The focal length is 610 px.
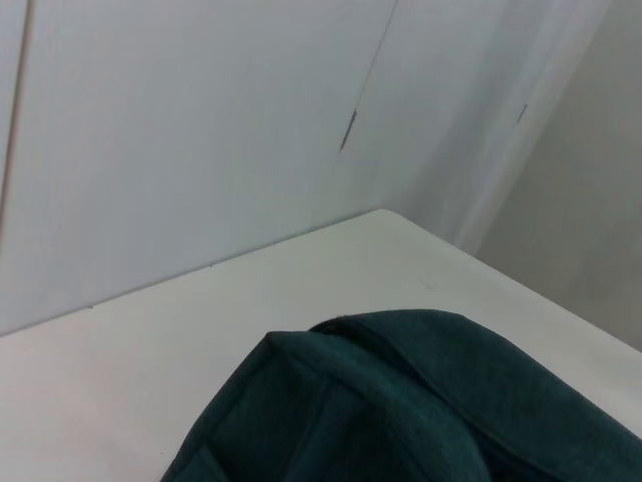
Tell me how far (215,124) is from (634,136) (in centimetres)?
144.0

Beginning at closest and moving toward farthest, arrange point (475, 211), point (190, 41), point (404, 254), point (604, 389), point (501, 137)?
point (190, 41) → point (604, 389) → point (404, 254) → point (501, 137) → point (475, 211)

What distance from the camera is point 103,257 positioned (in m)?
0.440

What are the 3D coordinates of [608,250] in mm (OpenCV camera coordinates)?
(793, 18, 1665)

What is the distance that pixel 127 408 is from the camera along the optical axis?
0.387 m

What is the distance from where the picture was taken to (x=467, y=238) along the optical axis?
1.592 metres

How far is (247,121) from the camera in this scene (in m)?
0.493

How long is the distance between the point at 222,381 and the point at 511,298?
0.444 meters

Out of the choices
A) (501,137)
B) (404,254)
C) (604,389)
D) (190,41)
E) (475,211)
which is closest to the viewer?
(190,41)

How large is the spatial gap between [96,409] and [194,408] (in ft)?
0.203

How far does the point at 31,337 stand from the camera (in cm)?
41.0

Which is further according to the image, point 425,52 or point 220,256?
point 425,52

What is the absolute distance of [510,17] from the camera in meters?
0.895

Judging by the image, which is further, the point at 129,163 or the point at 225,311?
the point at 225,311

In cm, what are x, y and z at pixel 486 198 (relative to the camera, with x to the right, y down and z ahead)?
(41.7, -11.1, 149.3)

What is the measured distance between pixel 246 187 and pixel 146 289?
0.409 ft

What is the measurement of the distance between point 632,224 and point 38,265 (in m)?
1.589

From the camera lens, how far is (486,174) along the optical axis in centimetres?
133.6

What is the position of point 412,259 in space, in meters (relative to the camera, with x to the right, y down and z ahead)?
(0.122, 0.019, 0.756)

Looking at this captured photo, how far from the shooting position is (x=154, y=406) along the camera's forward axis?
0.397 m

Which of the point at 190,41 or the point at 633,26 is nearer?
the point at 190,41

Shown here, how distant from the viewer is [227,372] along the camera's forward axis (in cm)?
45.1

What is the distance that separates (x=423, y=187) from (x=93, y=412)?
72.1 cm
